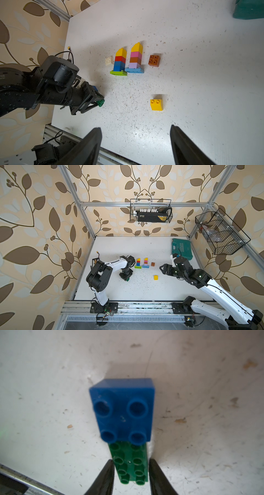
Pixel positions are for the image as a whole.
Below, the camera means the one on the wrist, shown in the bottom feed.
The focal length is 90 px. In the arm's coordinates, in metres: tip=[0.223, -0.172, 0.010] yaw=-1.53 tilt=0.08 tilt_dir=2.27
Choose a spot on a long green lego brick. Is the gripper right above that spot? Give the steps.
Long green lego brick: at (129, 463)
Going straight down, the gripper lands at: (131, 464)
Error right in the picture ≈ -0.001 m
Error up in the picture ≈ 0.014 m
Picture right, in the arm's axes = (cos(yaw), sin(yaw)) = (cos(-1.53), sin(-1.53)) = (0.041, -0.999)
Picture up, in the arm's axes = (-sin(yaw), cos(yaw)) = (0.999, 0.041)
Move = error right × picture right + error up × picture up = -0.001 × (0.041, -0.999) + 0.014 × (0.999, 0.041) = (0.014, 0.002) m
Target = tip + move = (0.223, -0.172) + (0.014, 0.002) = (0.237, -0.170) m
Length of the move = √(0.014² + 0.002²) = 0.014 m
Lined up (within 0.02 m)? 0.014 < 0.02, so yes
